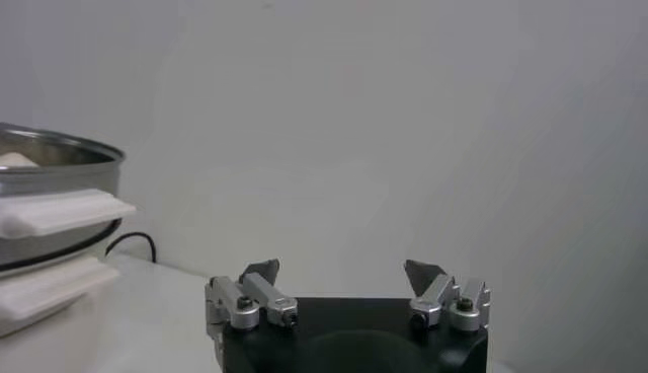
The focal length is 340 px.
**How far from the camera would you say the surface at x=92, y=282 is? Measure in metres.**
Around 0.264m

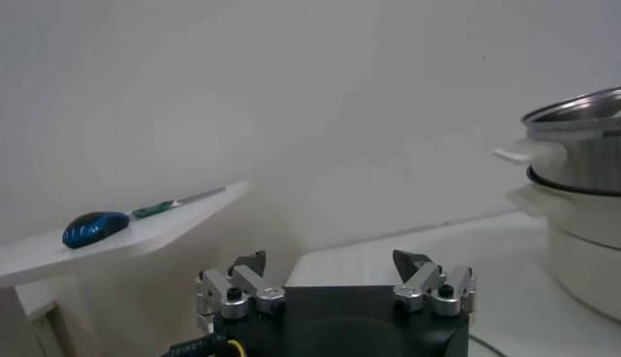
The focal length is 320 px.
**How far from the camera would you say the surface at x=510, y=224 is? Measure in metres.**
Around 0.612m

